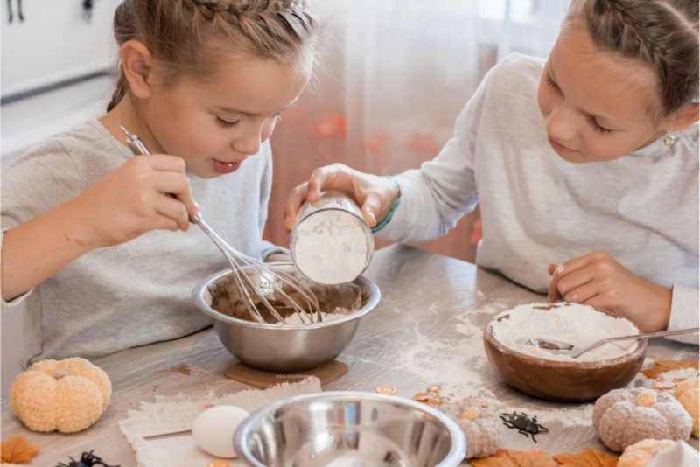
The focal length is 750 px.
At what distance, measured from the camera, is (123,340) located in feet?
3.90

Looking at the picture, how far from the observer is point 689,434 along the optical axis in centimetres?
86

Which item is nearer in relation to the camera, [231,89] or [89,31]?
[231,89]

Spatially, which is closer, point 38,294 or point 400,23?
point 38,294

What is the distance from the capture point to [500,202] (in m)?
1.49

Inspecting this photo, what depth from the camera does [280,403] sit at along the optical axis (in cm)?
81

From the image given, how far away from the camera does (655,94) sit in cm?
108

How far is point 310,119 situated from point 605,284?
1.59 metres

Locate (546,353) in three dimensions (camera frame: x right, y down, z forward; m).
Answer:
(0.26, 0.16, 1.00)

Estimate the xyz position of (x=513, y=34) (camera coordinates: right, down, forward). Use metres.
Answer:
(0.45, -0.55, 2.07)

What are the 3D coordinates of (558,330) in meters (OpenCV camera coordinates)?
(0.30, 0.14, 1.08)

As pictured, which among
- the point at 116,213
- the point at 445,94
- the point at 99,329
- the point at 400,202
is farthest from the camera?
the point at 445,94

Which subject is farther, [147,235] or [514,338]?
[147,235]

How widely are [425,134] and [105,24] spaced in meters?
1.11

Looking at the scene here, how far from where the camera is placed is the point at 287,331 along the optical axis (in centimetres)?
97

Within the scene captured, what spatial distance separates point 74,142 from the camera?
113cm

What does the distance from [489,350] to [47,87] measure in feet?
5.68

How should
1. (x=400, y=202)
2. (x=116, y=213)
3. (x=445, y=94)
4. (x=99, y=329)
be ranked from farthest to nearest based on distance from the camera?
(x=445, y=94), (x=400, y=202), (x=99, y=329), (x=116, y=213)

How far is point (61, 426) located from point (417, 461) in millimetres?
403

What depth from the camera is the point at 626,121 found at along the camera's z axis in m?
1.10

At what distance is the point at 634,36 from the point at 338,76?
1550 millimetres

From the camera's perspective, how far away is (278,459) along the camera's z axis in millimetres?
786

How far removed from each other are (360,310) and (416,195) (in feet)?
1.69
